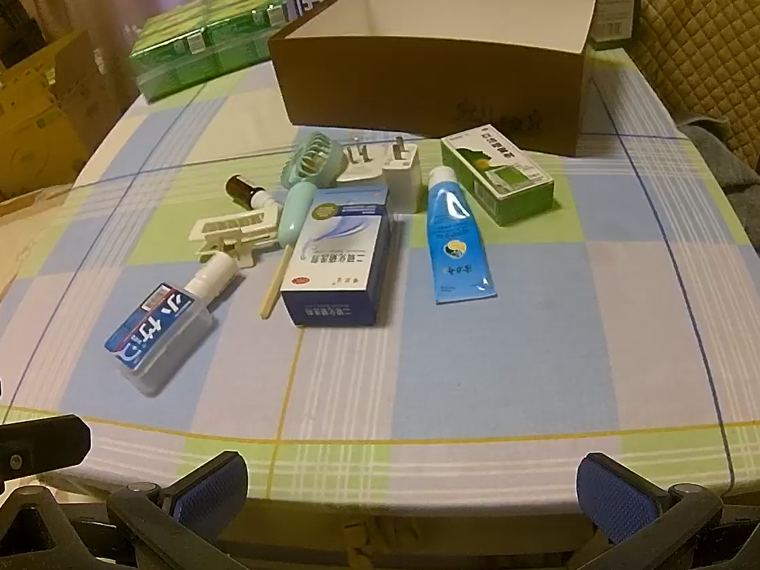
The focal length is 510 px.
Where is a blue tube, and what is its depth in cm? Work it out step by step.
Position in the image: (454, 237)
Edge pixels: (426, 237), (479, 231)
Apparent size = √((479 − 426)² + (237 − 231)²) = 53 px
Physical size ≈ 4.3 cm
Depth = focal length × physical size / apparent size = 510 × 4.3 / 53 = 41.4 cm
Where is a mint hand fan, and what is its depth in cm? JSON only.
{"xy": [306, 172], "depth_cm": 43.7}
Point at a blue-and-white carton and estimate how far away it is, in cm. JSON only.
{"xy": [339, 263], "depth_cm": 36.0}
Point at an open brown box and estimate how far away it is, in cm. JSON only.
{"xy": [434, 71], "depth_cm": 44.9}
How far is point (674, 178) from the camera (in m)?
0.44
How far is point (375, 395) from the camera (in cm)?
33.9
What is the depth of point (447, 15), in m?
0.61
